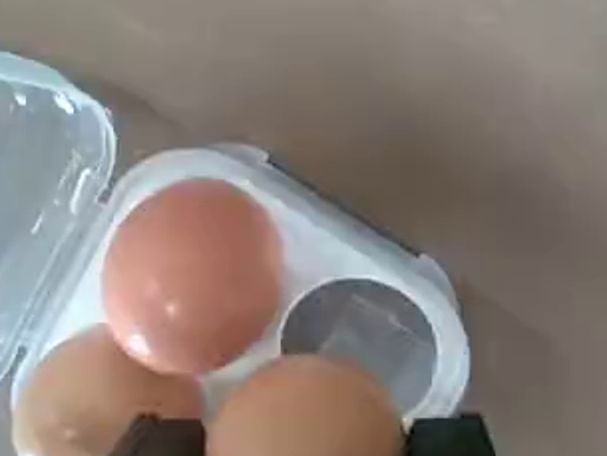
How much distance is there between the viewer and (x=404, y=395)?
0.713 ft

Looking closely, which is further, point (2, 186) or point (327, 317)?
point (327, 317)

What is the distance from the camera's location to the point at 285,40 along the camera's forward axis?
0.703ft

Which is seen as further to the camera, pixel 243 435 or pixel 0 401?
pixel 0 401

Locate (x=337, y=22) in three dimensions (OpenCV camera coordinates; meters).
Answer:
(0.010, -0.057, 0.211)

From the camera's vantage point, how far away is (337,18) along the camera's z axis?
21.1 centimetres

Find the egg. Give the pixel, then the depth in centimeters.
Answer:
(305,449), 12.4 centimeters

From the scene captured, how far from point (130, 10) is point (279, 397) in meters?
0.14

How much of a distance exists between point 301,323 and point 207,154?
5.5 centimetres

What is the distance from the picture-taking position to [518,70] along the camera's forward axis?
0.20m

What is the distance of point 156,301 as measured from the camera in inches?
6.82

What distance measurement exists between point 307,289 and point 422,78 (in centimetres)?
6.6

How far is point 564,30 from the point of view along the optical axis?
0.658 ft

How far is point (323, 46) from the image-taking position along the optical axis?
0.699 feet

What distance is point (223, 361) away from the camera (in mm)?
181

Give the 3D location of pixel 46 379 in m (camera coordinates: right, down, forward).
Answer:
(-0.062, 0.037, 0.193)

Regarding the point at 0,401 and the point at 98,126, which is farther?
the point at 0,401

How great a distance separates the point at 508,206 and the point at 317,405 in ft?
0.35
